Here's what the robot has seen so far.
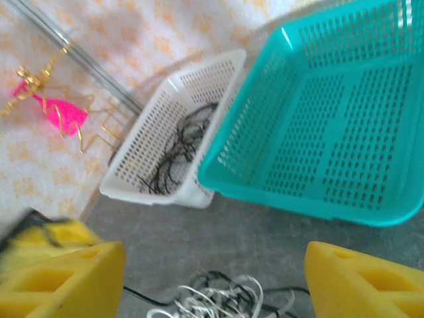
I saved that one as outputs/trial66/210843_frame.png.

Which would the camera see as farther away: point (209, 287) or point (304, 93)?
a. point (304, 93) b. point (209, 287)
a.
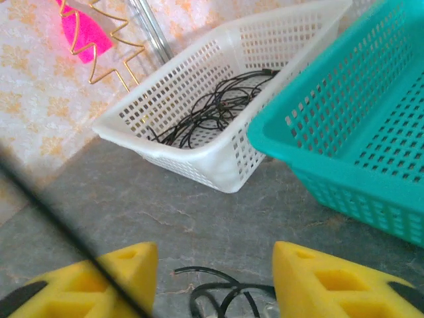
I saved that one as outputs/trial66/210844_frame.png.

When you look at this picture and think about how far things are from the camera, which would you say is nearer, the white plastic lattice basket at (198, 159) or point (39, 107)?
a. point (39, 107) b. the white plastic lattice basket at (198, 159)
b.
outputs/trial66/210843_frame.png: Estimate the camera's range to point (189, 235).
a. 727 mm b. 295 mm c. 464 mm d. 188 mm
c.
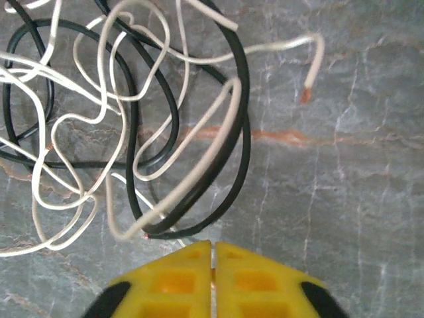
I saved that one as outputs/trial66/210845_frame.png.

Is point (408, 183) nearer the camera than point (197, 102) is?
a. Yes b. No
a.
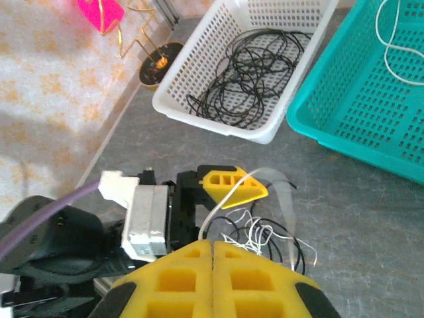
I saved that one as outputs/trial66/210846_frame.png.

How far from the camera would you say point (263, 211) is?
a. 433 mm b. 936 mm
a.
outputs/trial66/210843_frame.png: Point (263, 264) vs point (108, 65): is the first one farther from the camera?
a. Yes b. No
b.
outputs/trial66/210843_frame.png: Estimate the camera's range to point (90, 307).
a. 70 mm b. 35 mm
a.
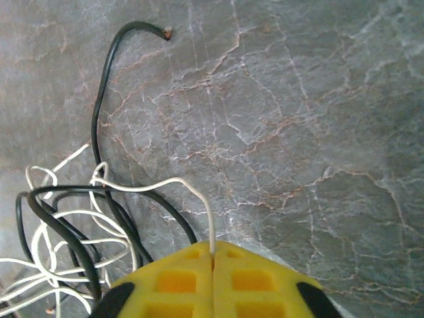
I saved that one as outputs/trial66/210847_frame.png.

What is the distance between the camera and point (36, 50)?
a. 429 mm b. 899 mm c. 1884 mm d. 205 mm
d.
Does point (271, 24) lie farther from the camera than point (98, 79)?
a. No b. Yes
a.
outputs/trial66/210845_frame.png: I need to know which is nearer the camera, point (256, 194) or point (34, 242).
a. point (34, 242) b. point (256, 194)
b.
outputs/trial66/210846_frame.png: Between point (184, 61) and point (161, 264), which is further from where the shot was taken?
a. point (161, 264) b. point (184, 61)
b.
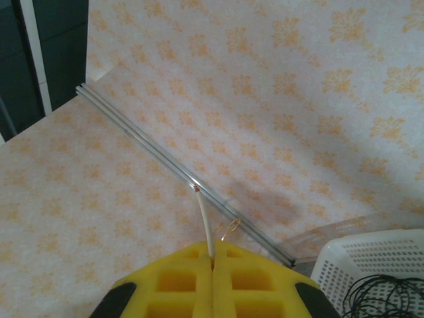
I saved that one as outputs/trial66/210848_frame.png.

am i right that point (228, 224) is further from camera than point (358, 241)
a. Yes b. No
a.
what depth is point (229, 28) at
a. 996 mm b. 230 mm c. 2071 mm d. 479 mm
d.
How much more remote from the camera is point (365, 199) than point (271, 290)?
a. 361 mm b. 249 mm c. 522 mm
c.
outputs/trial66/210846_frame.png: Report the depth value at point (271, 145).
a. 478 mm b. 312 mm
a.
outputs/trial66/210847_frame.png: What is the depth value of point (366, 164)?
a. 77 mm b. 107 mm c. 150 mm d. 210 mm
a.
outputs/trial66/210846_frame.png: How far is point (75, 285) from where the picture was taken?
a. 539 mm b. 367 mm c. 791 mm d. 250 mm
d.
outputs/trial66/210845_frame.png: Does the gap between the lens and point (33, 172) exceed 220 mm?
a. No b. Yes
a.
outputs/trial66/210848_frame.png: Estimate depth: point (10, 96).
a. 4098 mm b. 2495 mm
b.
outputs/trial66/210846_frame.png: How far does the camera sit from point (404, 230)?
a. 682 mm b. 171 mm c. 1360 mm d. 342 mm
d.
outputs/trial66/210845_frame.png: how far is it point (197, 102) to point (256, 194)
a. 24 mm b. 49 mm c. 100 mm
b.
